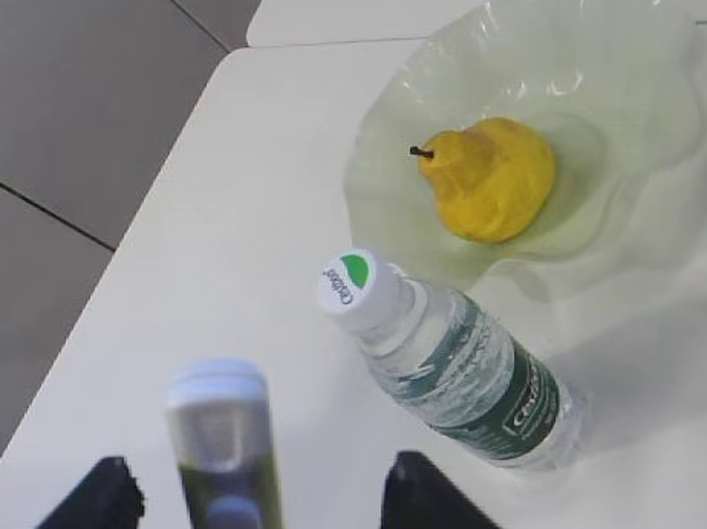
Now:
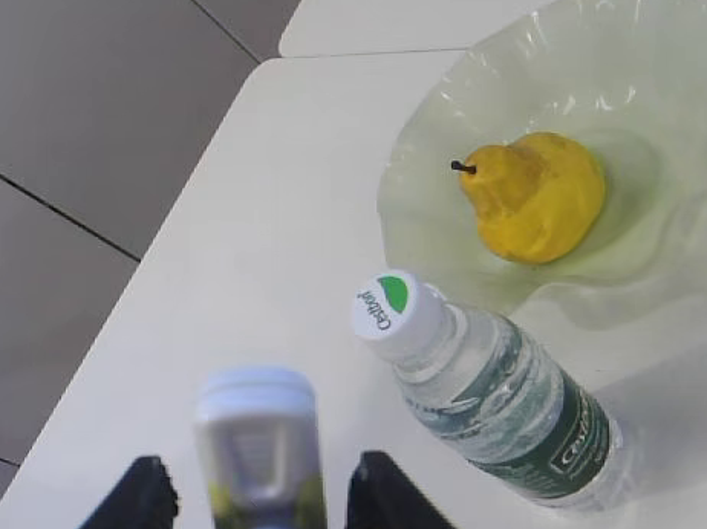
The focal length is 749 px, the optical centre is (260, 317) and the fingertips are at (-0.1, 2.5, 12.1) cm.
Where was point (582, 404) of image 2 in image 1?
[532, 370]
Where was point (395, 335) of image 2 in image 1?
[357, 309]
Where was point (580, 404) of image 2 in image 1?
[530, 370]
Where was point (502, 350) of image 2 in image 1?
[459, 322]
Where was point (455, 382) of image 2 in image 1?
[416, 354]
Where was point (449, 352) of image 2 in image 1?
[409, 325]
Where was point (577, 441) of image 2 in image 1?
[528, 404]
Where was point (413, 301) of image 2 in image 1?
[373, 277]
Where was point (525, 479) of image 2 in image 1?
[481, 441]
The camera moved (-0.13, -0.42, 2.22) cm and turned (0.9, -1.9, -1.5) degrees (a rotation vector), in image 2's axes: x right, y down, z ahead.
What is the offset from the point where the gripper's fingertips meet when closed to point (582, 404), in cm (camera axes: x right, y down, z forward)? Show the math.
In image 1: (532, 370)
Lens distortion: small
Without the rotation = (532, 370) rotated by (-0.9, 1.9, 1.5) degrees = (559, 390)
Shift in x = 559 - 582 = -23 px
Pixels from centre = 559 - 260 = 299 px
Depth = (focal length × move right - pixels from centre × move ahead) / shift = (749 × (-0.13) - 299 × 2.22) / (-23) = (-97.37 - 663.78) / (-23) = -761.15 / (-23) = 33.1 cm
Right of the camera = (x - centre x) × depth / focal length = (582 - 260) × 33.1 / 749 = 14.2 cm
Down from the camera = (y - centre y) × depth / focal length = (404 - 317) × 33.1 / 749 = 3.8 cm
From the fingertips = (right, down, depth) - fingertips = (14.2, 3.8, 33.1) - (-0.1, 2.5, 12.1) = (14.3, 1.3, 21.0) cm
Is that point where the fingertips would close? no
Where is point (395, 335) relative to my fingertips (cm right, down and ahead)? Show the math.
In image 1: (357, 309)
Lens distortion: small
Without the rotation = (357, 309) rotated by (-0.9, 1.9, 1.5) degrees = (382, 324)
Shift in x = 382 - 395 = -13 px
Pixels from centre = 382 - 260 = 122 px
Depth = (focal length × move right - pixels from centre × move ahead) / shift = (749 × (-0.13) - 122 × 2.22) / (-13) = (-97.37 - 270.84) / (-13) = -368.21 / (-13) = 28.3 cm
Right of the camera = (x - centre x) × depth / focal length = (395 - 260) × 28.3 / 749 = 5.1 cm
Down from the camera = (y - centre y) × depth / focal length = (335 - 317) × 28.3 / 749 = 0.7 cm
From the fingertips = (right, down, depth) - fingertips = (5.1, 0.7, 28.3) - (-0.1, 2.5, 12.1) = (5.2, -1.8, 16.2) cm
Is that point where the fingertips would close? no
